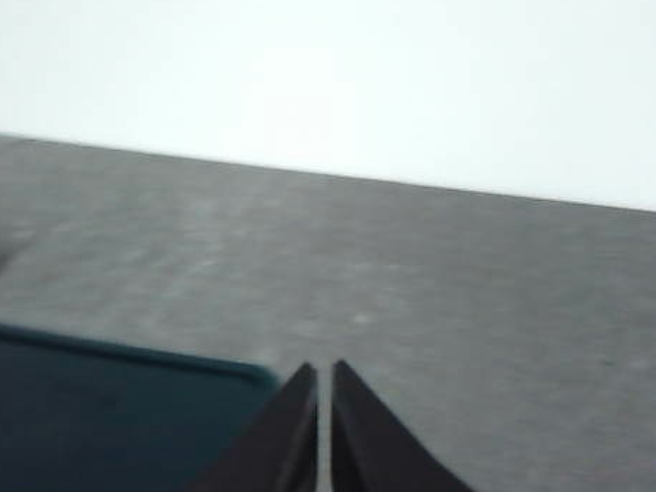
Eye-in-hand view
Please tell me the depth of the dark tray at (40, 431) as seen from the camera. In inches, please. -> 15.5 inches.
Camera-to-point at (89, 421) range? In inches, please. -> 15.8 inches.
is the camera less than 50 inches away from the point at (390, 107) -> Yes.
